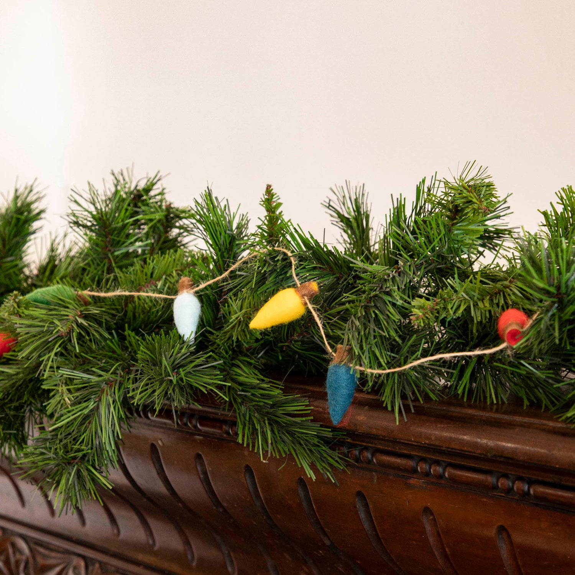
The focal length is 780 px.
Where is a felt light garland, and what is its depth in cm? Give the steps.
Position in the image: (278, 316)
Endpoints: (28, 295), (515, 344)
Apparent size = sqrt((515 - 28)^2 + (344 - 295)^2) = 489 px
Physical size ≈ 50.5 cm
Distance = focal length * physical size / apparent size = 780 * 50.5 / 489 = 80.6 cm
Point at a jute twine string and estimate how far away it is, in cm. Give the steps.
Position in the image: (312, 312)
Endpoints: (78, 292), (506, 347)
Apparent size = sqrt((506 - 78)^2 + (347 - 292)^2) = 432 px
Physical size ≈ 41.3 cm
Distance = focal length * physical size / apparent size = 780 * 41.3 / 432 = 74.6 cm
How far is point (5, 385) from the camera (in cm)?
96.6
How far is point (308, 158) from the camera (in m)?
1.254
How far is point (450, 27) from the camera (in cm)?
110.3
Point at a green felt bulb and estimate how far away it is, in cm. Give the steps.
Position in the image: (50, 294)
Endpoints: (25, 297), (74, 291)
Apparent size = sqrt((74 - 25)^2 + (297 - 291)^2) = 49 px
Physical size ≈ 6.1 cm
Distance = focal length * physical size / apparent size = 780 * 6.1 / 49 = 97.1 cm
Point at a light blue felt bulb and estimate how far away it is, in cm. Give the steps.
Position in the image: (186, 310)
Endpoints: (184, 278), (188, 341)
Apparent size = sqrt((188 - 184)^2 + (341 - 278)^2) = 63 px
Physical size ≈ 7.2 cm
Distance = focal length * physical size / apparent size = 780 * 7.2 / 63 = 89.1 cm
